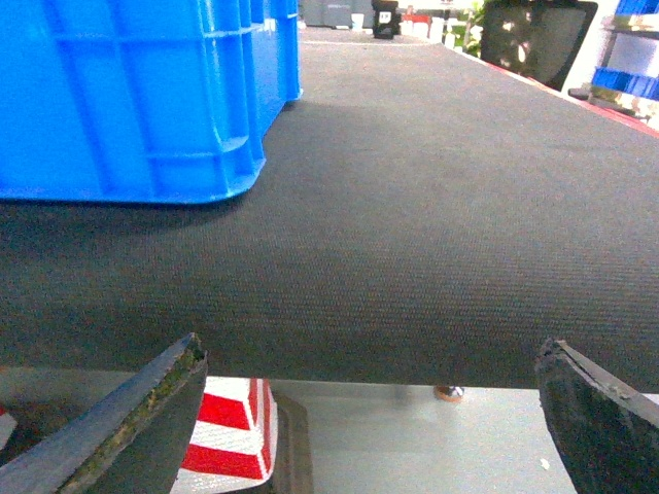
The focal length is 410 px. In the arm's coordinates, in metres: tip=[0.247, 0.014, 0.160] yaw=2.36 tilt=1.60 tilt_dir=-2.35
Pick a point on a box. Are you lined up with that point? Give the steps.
Box: pixel (135, 93)
Going straight down, the gripper lands at: (368, 422)
Offset right in the image ≈ -0.103 m
Offset up in the image ≈ 0.119 m
Image right, in the arm's axes = (cos(yaw), sin(yaw)) = (cos(2.36), sin(2.36)) = (-0.710, 0.704)
Image up, in the arm's axes = (-sin(yaw), cos(yaw)) = (-0.704, -0.710)
Move = offset right × image right + offset up × image up = -0.103 × (-0.710, 0.704) + 0.119 × (-0.704, -0.710) = (-0.011, -0.157) m
Goal = tip + move = (0.247, 0.014) + (-0.011, -0.157) = (0.236, -0.143) m
Distance to move = √((-0.011)² + (-0.157)²) = 0.157 m
Lined up (within 0.02 m)? 0.157 ≥ 0.02, so no
